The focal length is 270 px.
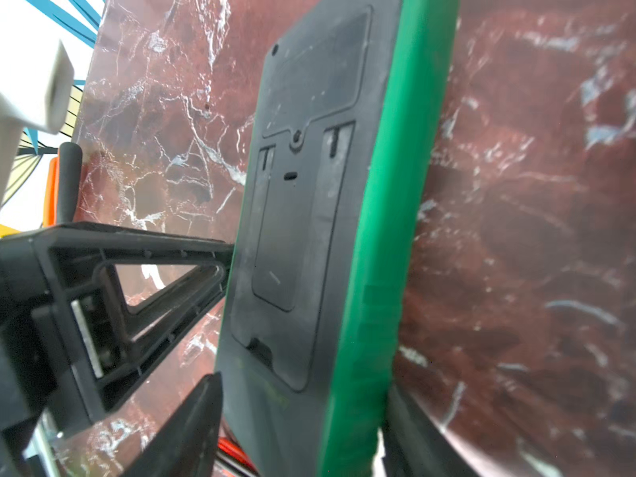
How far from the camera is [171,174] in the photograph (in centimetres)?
20.3

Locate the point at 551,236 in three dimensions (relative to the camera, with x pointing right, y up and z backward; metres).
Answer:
(0.081, 0.001, -0.101)

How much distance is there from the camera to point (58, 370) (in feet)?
0.270

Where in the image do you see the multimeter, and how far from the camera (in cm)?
(317, 214), 8.6 cm

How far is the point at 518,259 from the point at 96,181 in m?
0.349

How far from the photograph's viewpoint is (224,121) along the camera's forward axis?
17.9 cm

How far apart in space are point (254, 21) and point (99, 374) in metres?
0.200

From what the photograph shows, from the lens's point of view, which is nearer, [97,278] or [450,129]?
[97,278]

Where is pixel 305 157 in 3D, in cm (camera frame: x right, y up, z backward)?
(-0.5, 2.7, -9.4)

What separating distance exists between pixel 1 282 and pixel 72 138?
326 mm

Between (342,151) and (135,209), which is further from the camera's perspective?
(135,209)

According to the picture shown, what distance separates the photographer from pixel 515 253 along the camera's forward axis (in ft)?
0.344

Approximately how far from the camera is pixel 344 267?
0.076 meters

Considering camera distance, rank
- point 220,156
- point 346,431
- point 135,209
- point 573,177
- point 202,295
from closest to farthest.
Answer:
point 346,431 < point 573,177 < point 202,295 < point 220,156 < point 135,209

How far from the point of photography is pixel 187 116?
0.199 m

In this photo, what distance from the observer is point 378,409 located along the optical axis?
0.083 meters

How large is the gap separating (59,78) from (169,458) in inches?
5.05

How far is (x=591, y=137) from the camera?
0.098 meters
